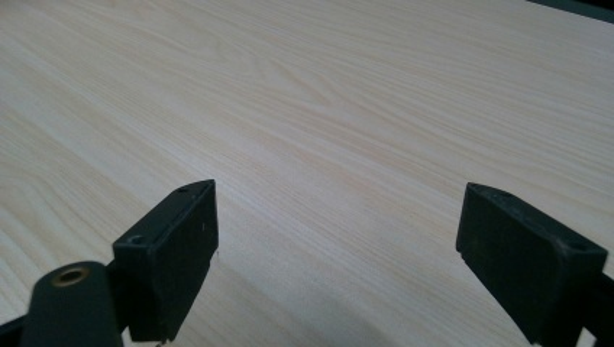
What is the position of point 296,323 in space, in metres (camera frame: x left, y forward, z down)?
(0.004, 0.127, 0.060)

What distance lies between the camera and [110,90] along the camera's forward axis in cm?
21.4

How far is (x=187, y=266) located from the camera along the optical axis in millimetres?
78

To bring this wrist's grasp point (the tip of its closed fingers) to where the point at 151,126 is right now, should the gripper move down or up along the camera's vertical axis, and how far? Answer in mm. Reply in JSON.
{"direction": "up", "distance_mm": 38}

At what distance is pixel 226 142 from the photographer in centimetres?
19.0

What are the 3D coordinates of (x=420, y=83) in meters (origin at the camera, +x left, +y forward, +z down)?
(-0.093, 0.254, -0.074)

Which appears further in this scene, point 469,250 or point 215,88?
point 215,88

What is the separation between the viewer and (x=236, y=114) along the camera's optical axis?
207mm

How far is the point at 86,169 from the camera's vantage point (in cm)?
16.9

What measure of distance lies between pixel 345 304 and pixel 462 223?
0.204 ft

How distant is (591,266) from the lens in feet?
0.207

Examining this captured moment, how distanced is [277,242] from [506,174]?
0.486ft

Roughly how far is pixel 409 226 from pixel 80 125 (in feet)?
0.660

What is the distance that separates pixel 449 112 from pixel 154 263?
0.226 m

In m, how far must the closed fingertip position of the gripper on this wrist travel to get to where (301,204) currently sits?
0.055

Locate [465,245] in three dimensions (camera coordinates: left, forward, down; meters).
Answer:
(-0.049, 0.096, 0.022)

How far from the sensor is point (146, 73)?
9.06 inches

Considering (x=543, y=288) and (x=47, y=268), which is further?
(x=47, y=268)

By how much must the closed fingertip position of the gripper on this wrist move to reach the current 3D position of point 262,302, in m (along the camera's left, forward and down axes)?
(0.027, 0.019, 0.046)

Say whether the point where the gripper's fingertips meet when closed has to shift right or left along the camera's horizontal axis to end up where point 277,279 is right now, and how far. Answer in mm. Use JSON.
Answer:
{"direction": "left", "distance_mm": 22}

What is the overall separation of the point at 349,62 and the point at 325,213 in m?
0.154

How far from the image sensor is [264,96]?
22.3 cm

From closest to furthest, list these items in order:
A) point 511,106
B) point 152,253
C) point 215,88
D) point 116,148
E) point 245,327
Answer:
point 152,253 < point 245,327 < point 116,148 < point 215,88 < point 511,106

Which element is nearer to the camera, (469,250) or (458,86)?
(469,250)

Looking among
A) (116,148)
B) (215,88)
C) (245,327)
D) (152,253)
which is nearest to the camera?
(152,253)

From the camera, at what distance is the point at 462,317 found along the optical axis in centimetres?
13.3

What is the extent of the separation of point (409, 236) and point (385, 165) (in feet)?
0.159
